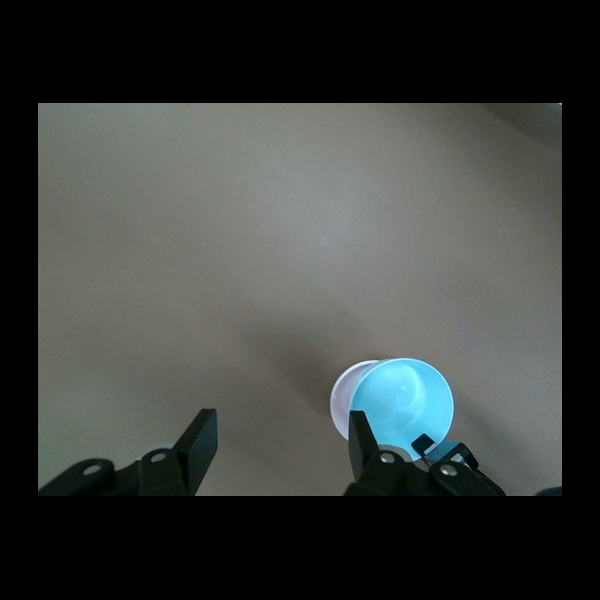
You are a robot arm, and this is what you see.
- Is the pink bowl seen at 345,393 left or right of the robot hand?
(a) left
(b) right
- (b)
